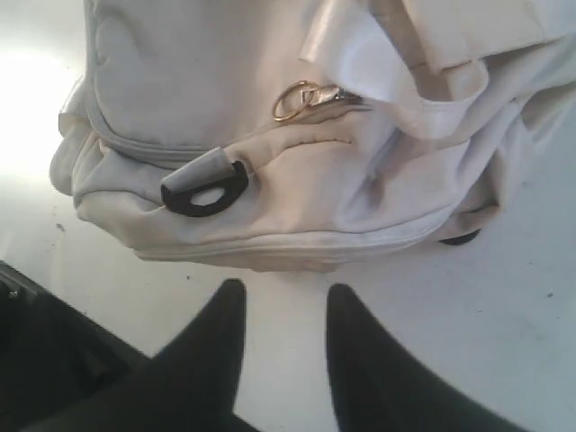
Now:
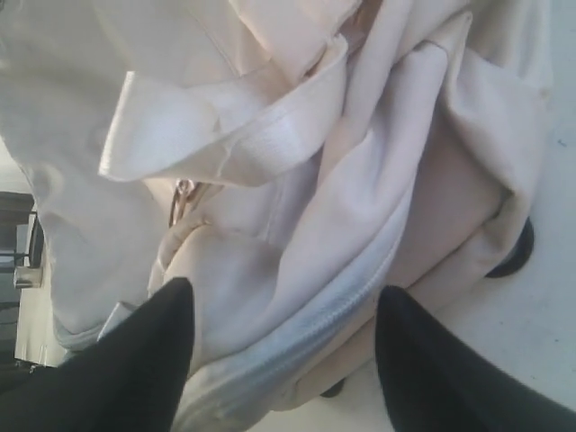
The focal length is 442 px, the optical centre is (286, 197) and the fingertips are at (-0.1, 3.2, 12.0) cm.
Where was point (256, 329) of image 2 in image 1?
[368, 225]
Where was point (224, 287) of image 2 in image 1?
[349, 191]
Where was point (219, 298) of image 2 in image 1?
[345, 196]
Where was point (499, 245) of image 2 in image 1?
[465, 228]
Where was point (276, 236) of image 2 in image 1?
[375, 168]
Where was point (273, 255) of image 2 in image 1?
[372, 181]
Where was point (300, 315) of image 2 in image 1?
[400, 227]
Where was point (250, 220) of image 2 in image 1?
[370, 152]
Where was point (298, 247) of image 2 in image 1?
[403, 186]
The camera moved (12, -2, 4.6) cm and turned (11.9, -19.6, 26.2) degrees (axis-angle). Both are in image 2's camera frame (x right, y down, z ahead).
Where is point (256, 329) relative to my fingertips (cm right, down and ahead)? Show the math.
Match in image 1: (368, 225)
Lens distortion: small
With the camera's turn undone = (368, 225) rotated by (-11.9, 19.6, -26.2) degrees = (570, 243)
Disparity in x = 570 - 256 = 314 px
Pixels from centre = 570 - 286 = 284 px
Depth = (focal length * move right - pixels from centre * move ahead) / disparity = (442 * 12 - 284 * 4.6) / 314 = (5304 - 1306.4) / 314 = 3997.6 / 314 = 12.7 cm
Right of the camera = (x - centre x) * depth / focal length = (256 - 286) * 12.7 / 442 = -0.9 cm
Down from the camera = (y - centre y) * depth / focal length = (329 - 197) * 12.7 / 442 = 3.8 cm
Offset = (right, down, depth) - fingertips = (-0.9, 3.8, 12.7) - (-0.1, 3.2, 12.0) = (-0.8, 0.6, 0.7) cm
Would closing now pinch that exact spot? yes
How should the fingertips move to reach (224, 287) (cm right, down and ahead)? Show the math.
Match in image 1: (349, 191)
Lens distortion: small
With the camera's turn undone = (349, 191) rotated by (-11.9, 19.6, -26.2) degrees = (526, 218)
Disparity in x = 526 - 224 = 302 px
Pixels from centre = 526 - 286 = 240 px
Depth = (focal length * move right - pixels from centre * move ahead) / disparity = (442 * 12 - 240 * 4.6) / 302 = (5304 - 1104) / 302 = 4200 / 302 = 13.9 cm
Right of the camera = (x - centre x) * depth / focal length = (224 - 286) * 13.9 / 442 = -1.9 cm
Down from the camera = (y - centre y) * depth / focal length = (287 - 197) * 13.9 / 442 = 2.8 cm
Offset = (right, down, depth) - fingertips = (-1.9, 2.8, 13.9) - (-0.1, 3.2, 12.0) = (-1.8, -0.4, 1.9) cm
Would closing now pinch that exact spot? no
